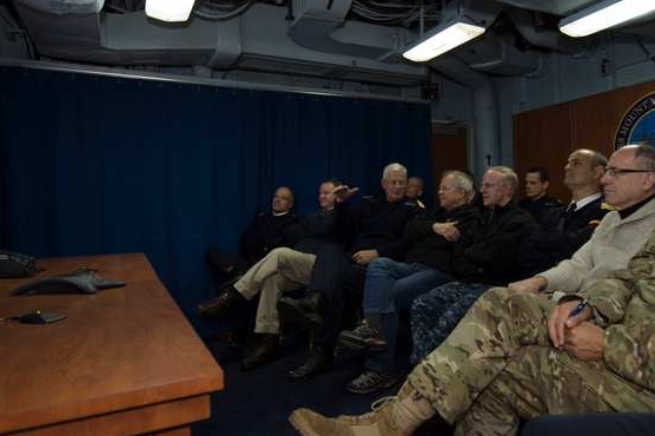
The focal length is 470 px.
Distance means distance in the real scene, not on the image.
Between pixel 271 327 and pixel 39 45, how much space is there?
8.86 ft

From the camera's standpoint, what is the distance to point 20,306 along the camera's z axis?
1.49 metres

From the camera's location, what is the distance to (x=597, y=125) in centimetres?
401

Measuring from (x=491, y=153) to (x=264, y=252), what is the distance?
9.06 ft

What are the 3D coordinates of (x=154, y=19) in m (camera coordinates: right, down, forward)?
(-1.34, -1.60, 3.90)

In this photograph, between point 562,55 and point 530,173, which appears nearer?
point 530,173

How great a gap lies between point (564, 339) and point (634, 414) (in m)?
0.29

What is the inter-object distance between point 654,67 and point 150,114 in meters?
4.41

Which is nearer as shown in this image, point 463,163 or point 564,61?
point 564,61

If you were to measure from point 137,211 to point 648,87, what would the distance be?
4447 mm

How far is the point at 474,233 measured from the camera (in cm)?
279

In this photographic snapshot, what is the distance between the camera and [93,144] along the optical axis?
161 inches

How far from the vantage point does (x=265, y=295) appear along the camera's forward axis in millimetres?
3364

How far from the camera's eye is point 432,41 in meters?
3.69

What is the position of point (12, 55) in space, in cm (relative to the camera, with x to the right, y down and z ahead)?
(-243, -130, 404)

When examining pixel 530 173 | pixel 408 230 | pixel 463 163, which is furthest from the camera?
pixel 463 163

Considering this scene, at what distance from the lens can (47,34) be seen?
11.6 feet

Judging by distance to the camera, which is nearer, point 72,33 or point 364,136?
point 72,33

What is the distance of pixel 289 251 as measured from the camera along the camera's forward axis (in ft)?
11.4

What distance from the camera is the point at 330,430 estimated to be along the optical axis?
5.01 ft

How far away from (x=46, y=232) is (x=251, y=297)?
1717 millimetres

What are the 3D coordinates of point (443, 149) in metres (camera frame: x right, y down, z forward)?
(1.41, -0.83, 5.40)

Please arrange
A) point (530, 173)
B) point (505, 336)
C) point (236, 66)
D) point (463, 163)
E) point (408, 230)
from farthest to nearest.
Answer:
point (463, 163), point (236, 66), point (530, 173), point (408, 230), point (505, 336)
